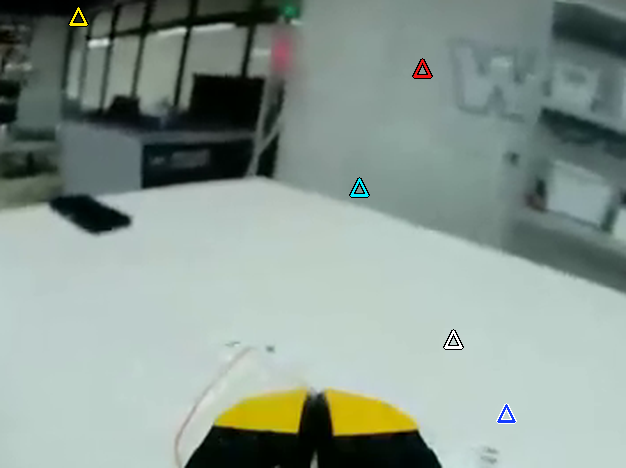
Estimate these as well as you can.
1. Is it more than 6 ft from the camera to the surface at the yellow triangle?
Yes.
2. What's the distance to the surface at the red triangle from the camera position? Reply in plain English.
From the viewpoint of this photo, the surface at the red triangle is 7.5 ft away.
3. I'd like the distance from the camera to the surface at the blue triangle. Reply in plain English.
The depth at the surface at the blue triangle is 0.9 ft.
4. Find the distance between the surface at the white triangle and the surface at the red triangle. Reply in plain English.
A string stretched from the surface at the white triangle to the surface at the red triangle would measure 7.7 ft.
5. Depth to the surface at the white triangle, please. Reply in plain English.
The distance between the lens and the surface at the white triangle is 1.3 ft.
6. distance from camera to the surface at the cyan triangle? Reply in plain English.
The surface at the cyan triangle has a depth from the camera of 8.5 ft.
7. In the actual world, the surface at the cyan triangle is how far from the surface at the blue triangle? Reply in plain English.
Measured in 3D, the distance from the surface at the cyan triangle to the surface at the blue triangle is 7.8 ft.
